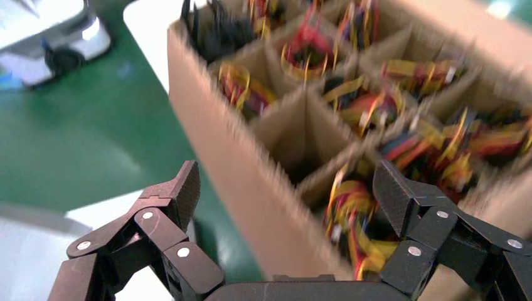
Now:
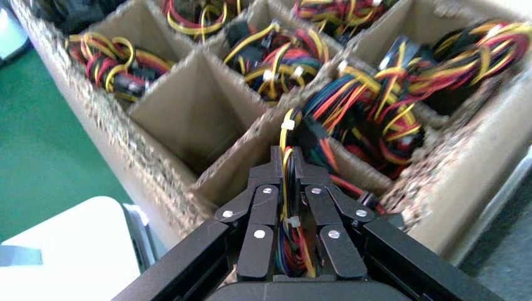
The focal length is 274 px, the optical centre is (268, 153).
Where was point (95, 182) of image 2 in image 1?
[142, 177]
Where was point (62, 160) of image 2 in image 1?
[117, 153]
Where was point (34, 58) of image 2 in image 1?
[110, 62]
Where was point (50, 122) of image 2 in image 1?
[113, 118]
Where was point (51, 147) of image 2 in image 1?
[109, 140]
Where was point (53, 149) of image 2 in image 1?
[111, 142]
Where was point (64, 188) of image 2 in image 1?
[114, 178]
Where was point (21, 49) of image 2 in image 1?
[101, 53]
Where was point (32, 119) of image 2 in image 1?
[98, 113]
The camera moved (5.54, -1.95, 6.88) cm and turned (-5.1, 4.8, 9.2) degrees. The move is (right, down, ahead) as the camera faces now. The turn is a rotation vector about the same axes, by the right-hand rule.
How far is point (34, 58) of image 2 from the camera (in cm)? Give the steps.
Same point in image 1: (110, 62)
Lens distortion: small
Corrected for the turn = (110, 62) rotated by (5.1, -4.8, -9.2) degrees = (56, 59)
Shift in x = 56 - 34 = 22 px
Pixels from centre = 56 - 268 = -212 px
Depth = (focal length * move right - pixels from centre * move ahead) / shift = (274 * 5.54 - (-212) * 6.88) / 22 = (1517.96 - (-1458.56)) / 22 = 2976.52 / 22 = 135.3 cm
